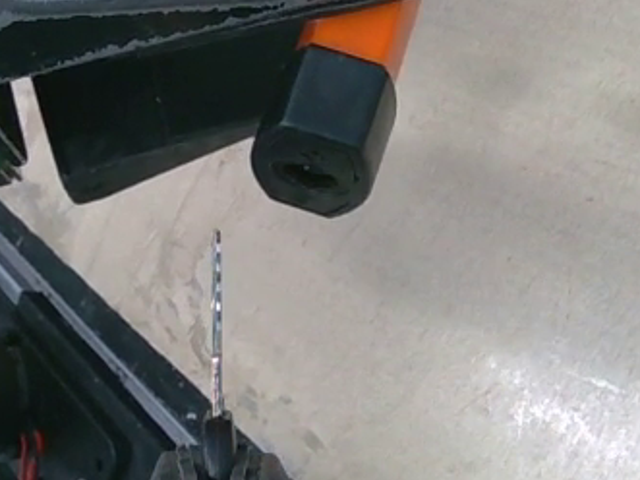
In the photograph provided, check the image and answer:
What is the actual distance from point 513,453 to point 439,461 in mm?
26

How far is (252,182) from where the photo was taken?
1.065 feet

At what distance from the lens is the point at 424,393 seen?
26.3cm

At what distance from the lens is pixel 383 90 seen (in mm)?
148

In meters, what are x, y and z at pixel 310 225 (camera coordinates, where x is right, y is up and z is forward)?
(-0.004, 0.005, 0.302)

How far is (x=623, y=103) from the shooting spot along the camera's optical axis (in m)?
0.227

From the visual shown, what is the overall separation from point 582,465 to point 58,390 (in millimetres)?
259

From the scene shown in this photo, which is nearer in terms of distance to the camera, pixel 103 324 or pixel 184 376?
pixel 184 376

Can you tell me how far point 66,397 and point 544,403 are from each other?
240 millimetres

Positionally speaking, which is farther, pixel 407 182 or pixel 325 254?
pixel 325 254

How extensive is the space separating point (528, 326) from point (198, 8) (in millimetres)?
144

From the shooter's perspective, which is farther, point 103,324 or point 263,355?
point 103,324

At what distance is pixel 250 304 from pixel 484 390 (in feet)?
0.346

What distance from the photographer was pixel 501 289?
24.7 centimetres

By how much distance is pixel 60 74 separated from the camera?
18.6cm

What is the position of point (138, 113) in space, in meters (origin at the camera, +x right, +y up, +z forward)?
(-0.041, 0.028, 0.186)

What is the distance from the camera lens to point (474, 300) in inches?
9.97

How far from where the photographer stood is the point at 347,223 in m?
0.289

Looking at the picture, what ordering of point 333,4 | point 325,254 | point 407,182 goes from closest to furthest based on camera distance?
point 333,4, point 407,182, point 325,254

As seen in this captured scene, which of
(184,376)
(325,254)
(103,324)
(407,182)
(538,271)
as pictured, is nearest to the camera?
(538,271)

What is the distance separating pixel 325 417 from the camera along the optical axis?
29.1 cm

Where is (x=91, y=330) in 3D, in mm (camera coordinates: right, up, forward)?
(-112, -44, 401)
